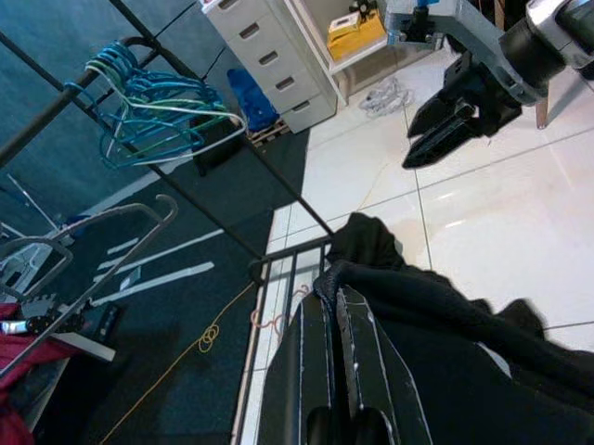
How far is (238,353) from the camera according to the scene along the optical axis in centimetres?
128.7

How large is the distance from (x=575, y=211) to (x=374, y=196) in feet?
2.202

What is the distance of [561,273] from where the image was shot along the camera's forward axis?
92.8cm

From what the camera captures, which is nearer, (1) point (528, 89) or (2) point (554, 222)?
(1) point (528, 89)

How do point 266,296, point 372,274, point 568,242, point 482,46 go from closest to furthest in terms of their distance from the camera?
point 372,274, point 482,46, point 568,242, point 266,296

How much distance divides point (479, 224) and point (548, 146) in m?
0.369

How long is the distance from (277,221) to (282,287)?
1.360 ft

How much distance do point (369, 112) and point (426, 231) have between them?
0.971 meters

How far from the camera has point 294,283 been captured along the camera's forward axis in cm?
136.6

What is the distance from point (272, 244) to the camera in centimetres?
162.6

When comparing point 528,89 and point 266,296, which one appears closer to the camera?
point 528,89

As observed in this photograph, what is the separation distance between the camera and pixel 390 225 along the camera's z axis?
1.353 meters

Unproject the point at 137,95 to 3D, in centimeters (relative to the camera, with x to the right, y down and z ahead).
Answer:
(-31.8, -24.8, 73.4)

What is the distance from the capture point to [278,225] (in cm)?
169.1

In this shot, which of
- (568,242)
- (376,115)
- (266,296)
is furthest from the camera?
(376,115)

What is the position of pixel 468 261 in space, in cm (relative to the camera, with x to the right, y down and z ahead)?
(47.6, 11.0, 107.9)

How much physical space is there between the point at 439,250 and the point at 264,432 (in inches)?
46.28

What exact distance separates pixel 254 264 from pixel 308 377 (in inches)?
51.24

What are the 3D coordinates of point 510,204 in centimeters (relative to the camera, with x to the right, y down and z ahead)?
(63.7, -5.8, 114.7)

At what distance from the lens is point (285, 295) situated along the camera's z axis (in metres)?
1.339

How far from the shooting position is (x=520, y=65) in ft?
0.944

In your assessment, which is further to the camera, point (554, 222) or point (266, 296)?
point (266, 296)

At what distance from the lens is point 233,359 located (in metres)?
1.284
